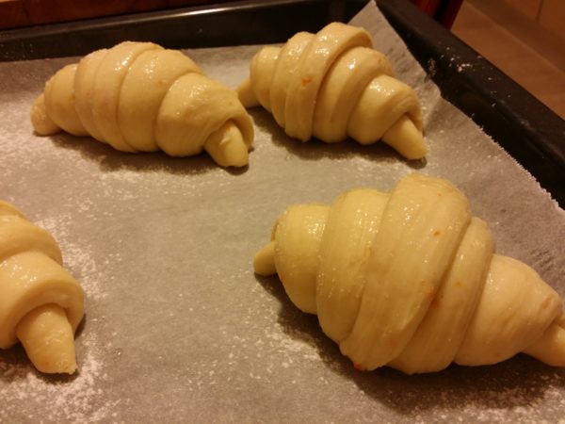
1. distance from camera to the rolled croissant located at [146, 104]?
43.4 cm.
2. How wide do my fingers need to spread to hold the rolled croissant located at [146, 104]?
5.7 cm.
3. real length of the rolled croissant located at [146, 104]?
11.0 cm.
